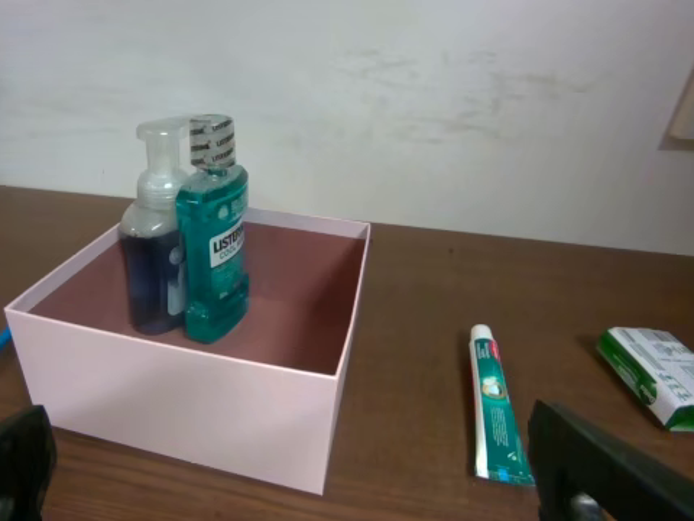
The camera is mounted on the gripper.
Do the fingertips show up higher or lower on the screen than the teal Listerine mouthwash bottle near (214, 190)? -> Lower.
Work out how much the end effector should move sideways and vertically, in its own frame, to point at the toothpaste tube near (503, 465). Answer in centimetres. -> 13.6 cm to the right, 16.1 cm down.
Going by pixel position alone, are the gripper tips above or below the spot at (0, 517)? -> Above.
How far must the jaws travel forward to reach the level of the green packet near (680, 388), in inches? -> 7.3 in.
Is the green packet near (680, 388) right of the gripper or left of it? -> Right.
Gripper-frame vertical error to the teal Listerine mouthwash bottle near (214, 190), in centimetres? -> 2.2 cm down.
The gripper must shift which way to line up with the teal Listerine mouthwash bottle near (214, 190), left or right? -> Left.
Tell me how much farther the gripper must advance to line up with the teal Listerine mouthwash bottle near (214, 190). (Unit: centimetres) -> 24.8 cm.
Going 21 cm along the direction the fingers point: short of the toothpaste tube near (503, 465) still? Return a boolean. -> False
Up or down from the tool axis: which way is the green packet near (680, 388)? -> Down.
